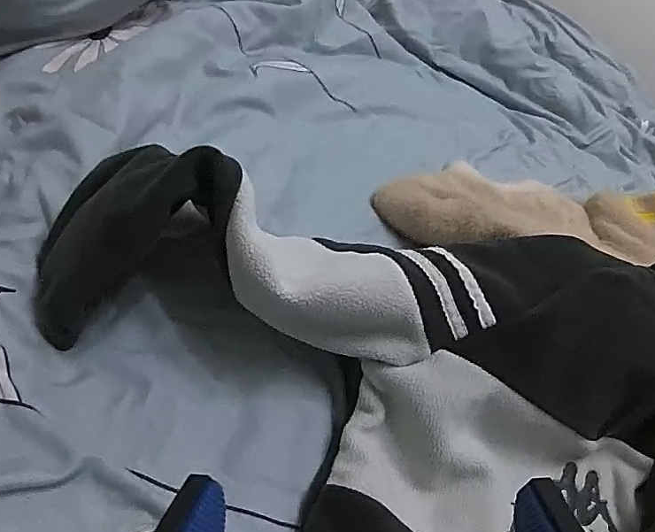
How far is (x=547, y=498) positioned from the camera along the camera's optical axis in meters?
0.091

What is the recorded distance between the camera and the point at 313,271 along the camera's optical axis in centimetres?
29.7

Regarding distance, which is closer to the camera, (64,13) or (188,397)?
(188,397)

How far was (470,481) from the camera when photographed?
0.319 metres

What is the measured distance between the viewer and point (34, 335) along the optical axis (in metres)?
0.306

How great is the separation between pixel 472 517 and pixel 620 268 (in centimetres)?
19.0

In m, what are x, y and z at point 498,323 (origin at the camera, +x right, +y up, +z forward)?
(0.103, -0.033, 0.313)

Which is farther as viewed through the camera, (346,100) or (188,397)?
(346,100)

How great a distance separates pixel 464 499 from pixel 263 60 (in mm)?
442

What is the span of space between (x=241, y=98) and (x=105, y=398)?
1.000ft

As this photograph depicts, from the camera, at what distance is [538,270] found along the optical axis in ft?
1.069

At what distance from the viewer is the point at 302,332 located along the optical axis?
0.986 ft

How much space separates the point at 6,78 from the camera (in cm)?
42.3

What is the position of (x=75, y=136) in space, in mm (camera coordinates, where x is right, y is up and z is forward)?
(-190, 102, 372)

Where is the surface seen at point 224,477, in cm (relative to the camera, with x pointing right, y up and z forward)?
(-6.1, -12.0, 29.1)

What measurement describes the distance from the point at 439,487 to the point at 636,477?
0.171 meters

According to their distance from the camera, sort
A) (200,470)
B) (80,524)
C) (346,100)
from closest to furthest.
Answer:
(80,524), (200,470), (346,100)

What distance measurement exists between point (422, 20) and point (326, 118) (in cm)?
32.1

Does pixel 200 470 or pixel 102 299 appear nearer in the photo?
pixel 200 470

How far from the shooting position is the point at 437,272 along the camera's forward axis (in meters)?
0.309

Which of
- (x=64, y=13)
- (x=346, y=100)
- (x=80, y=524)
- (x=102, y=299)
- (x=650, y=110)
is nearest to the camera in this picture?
(x=80, y=524)

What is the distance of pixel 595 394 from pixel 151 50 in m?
0.446

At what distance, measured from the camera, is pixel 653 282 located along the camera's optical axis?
1.051 ft
